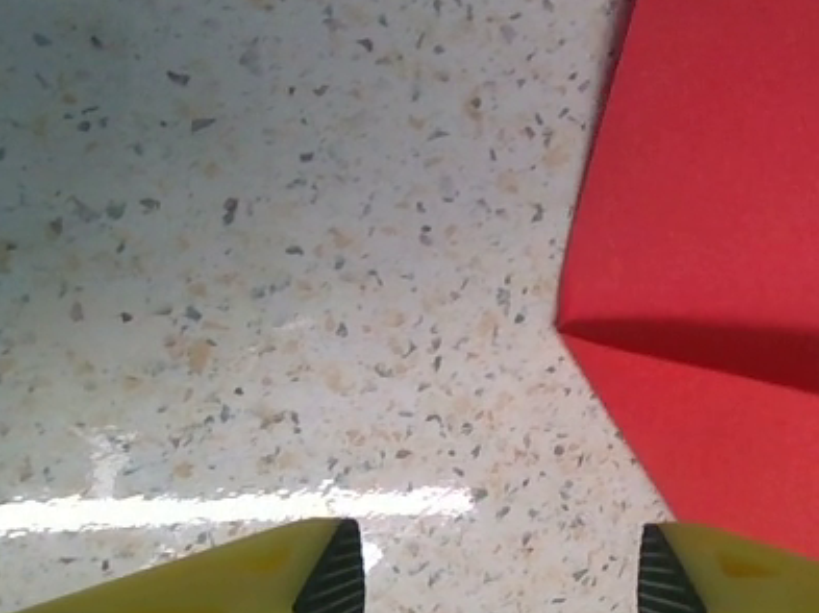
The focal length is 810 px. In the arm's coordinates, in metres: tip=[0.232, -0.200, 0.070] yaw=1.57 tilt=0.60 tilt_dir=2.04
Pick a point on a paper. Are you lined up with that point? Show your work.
Paper: at (782, 136)
Going straight down, the gripper lands at: (322, 387)
Offset right in the picture ≈ 0.099 m
Offset up in the picture ≈ 0.042 m
Picture right, in the arm's axes = (cos(yaw), sin(yaw)) = (cos(1.57), sin(1.57)) = (0.001, 1.000)
Picture up, in the arm's axes = (-sin(yaw), cos(yaw)) = (-1.000, 0.001)
Move = offset right × picture right + offset up × picture up = 0.099 × (0.001, 1.000) + 0.042 × (-1.000, 0.001) = (-0.042, 0.099) m
New position = tip + move = (0.232, -0.200) + (-0.042, 0.099) = (0.190, -0.101) m
Distance to move = √((-0.042)² + 0.099²) = 0.108 m
Lined up (within 0.02 m)? 0.108 ≥ 0.02, so no
